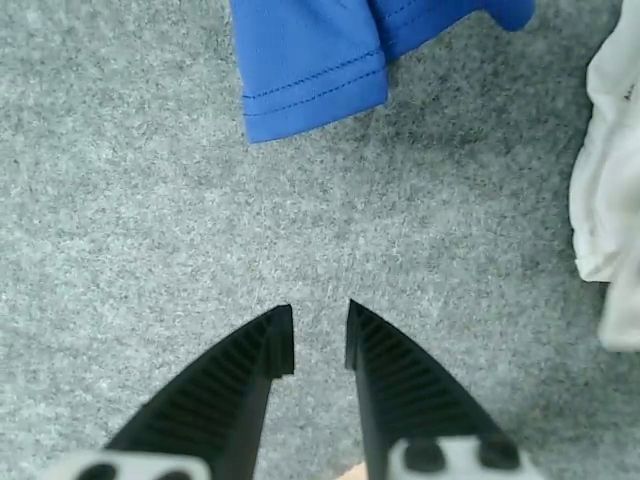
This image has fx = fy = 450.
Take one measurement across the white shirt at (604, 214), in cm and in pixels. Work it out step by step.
Real span ≈ 13.5 cm
Edge pixels: (604, 42), (604, 347)
Span in pixels = 347 - 42 = 305 px
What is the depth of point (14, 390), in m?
0.228
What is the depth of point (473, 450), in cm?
7.0
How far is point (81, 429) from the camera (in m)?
0.235
